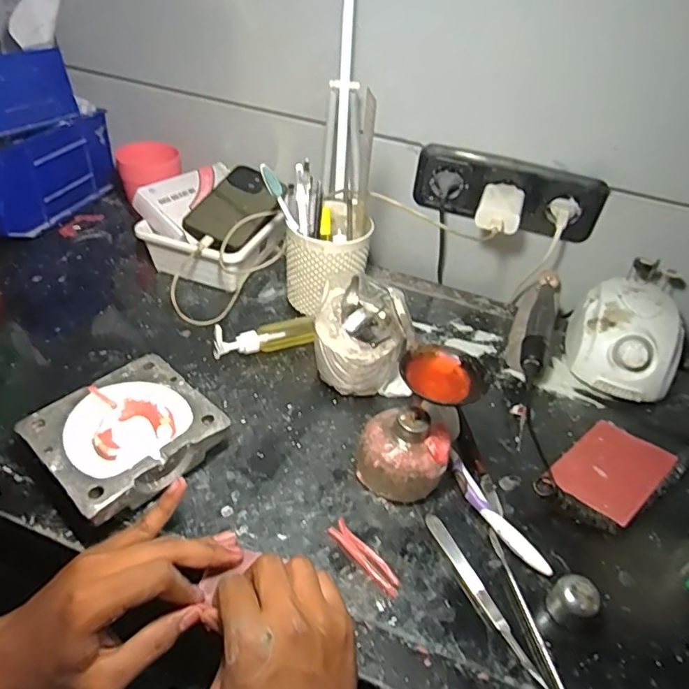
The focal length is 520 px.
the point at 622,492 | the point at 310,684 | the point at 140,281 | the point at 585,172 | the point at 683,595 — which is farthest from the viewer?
the point at 140,281

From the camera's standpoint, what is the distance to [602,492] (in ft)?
1.491

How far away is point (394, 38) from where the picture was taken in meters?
0.585

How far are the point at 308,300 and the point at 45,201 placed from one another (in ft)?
1.274

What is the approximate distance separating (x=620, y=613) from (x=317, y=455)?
0.874 ft

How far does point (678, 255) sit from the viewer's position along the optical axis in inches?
24.09

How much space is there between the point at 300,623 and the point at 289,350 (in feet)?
1.037

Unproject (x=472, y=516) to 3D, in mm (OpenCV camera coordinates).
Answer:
(109, 146, 447)

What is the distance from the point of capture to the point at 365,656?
356mm

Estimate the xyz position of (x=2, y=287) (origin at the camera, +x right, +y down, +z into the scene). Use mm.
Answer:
(-393, -65, 601)

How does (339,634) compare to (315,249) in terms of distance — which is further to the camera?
(315,249)

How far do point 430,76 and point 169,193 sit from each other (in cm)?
33.6

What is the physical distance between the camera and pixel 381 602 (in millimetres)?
382

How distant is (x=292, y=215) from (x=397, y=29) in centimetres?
23.8

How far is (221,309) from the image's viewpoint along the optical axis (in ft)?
2.012

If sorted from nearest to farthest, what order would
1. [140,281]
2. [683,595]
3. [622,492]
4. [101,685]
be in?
[101,685], [683,595], [622,492], [140,281]

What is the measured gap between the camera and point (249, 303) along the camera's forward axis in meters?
0.632

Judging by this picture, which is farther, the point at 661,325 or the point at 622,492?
the point at 661,325

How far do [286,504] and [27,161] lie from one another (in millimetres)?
538

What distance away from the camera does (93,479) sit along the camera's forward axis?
1.279ft

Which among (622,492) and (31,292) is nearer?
(622,492)

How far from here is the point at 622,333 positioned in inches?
21.56

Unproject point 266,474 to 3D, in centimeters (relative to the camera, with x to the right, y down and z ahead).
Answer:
(-6.8, 11.3, 45.5)
